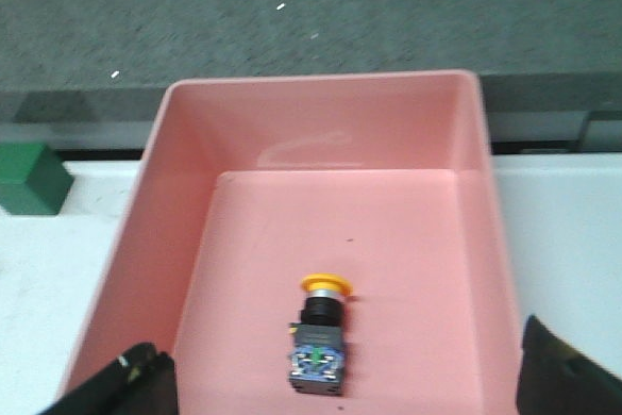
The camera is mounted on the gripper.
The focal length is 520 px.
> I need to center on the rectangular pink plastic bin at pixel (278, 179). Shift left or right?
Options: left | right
left
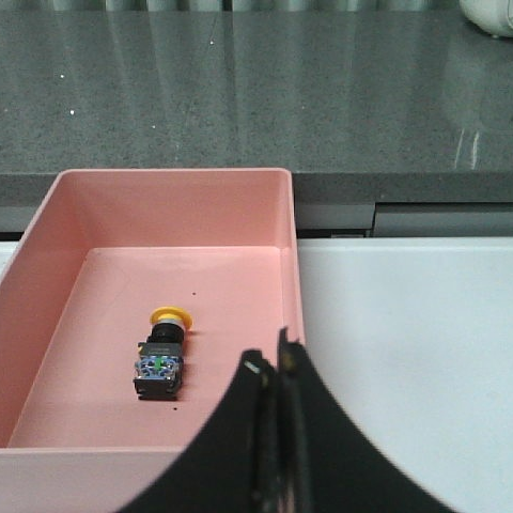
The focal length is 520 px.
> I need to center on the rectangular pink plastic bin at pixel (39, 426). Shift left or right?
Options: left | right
left
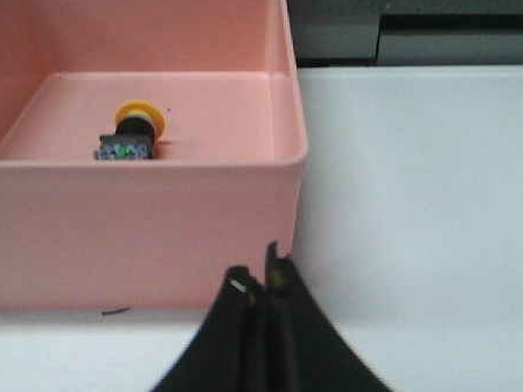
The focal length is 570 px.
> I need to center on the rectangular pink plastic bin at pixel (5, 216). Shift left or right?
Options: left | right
left
